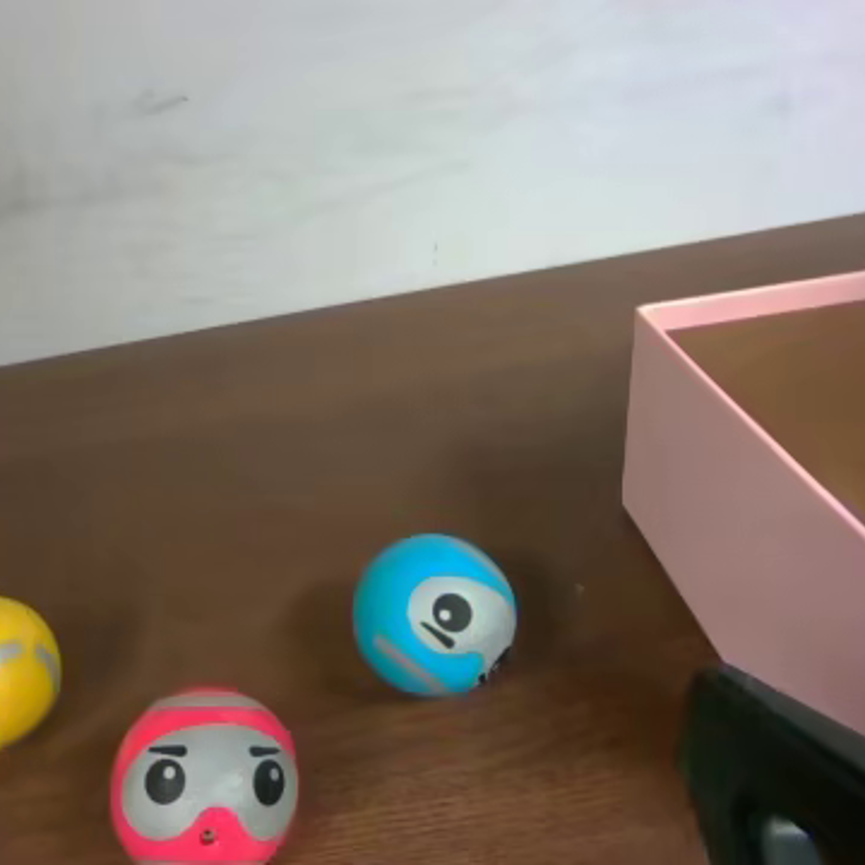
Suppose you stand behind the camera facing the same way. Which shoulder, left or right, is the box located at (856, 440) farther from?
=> left
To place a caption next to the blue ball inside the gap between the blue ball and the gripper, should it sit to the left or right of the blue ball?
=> left
